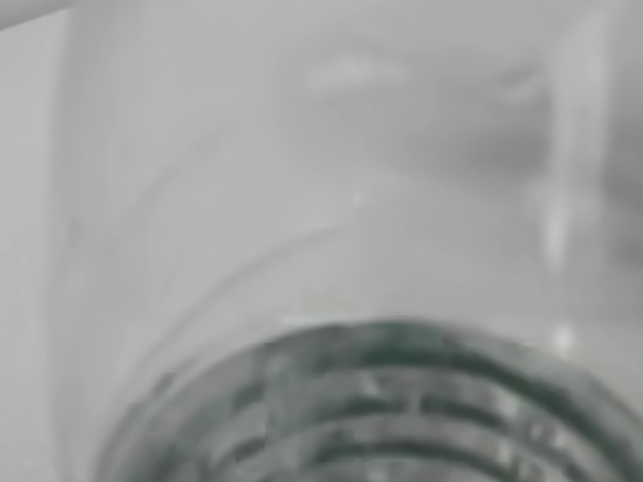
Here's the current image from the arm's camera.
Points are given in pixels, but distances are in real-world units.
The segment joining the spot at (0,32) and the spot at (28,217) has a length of 0.181 meters.
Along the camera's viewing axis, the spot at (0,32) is 0.434 meters out.
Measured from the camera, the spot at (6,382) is 0.218 meters away.
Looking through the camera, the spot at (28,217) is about 0.287 meters away.
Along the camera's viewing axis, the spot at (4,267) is 0.262 meters out.
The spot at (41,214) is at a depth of 0.289 meters.
